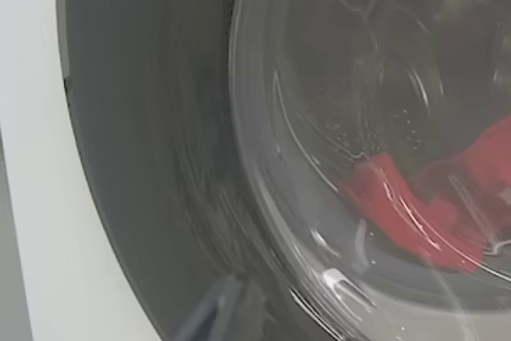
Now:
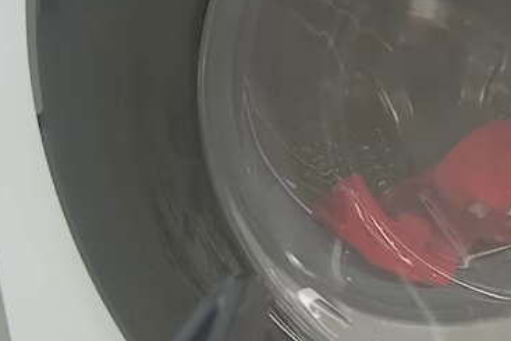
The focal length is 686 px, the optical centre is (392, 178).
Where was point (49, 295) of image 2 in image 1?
[69, 266]
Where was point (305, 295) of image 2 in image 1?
[330, 276]
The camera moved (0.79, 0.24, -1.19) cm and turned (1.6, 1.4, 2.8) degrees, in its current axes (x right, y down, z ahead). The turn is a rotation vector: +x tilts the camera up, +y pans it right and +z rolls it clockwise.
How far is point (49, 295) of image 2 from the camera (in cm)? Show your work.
Same point in image 1: (69, 266)
Lens distortion: small
Corrected for the turn = (69, 266) rotated by (-1.6, -1.4, -2.8) degrees = (52, 303)
Parallax in y = 303 - 295 = 8 px, too small to triangulate
Estimated depth ≈ 45.7 cm
